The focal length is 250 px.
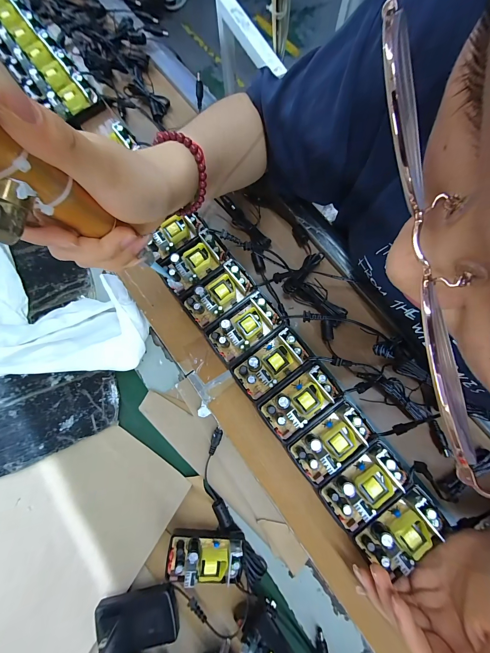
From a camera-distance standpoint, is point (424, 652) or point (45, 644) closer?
point (424, 652)

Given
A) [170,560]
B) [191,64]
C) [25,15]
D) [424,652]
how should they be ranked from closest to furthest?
[424,652] → [170,560] → [25,15] → [191,64]

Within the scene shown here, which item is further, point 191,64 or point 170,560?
point 191,64

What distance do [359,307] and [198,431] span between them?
26.4 cm

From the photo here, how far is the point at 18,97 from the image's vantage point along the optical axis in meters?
0.085

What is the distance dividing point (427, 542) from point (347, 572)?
0.256 feet

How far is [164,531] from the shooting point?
0.293 m

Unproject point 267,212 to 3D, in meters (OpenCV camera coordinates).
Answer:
(0.034, -0.169, 0.372)

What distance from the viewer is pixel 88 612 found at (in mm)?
275

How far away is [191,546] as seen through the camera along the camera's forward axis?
263mm

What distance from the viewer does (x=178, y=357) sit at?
28.2 centimetres

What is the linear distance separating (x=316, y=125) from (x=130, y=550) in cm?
48.8

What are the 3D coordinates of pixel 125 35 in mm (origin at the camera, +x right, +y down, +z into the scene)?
(-203, -494, 425)

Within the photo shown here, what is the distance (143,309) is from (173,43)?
1844mm

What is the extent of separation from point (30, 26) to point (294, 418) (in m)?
0.651

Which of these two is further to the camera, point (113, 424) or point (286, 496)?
point (113, 424)

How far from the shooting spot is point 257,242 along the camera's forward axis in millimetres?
357

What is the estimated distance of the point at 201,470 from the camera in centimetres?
30.0

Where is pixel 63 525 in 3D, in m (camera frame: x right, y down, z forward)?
(-0.216, 0.237, 0.298)

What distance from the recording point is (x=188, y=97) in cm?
41.2

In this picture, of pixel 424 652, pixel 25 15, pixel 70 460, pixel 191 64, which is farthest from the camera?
pixel 191 64

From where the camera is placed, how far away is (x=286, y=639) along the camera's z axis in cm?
25.8
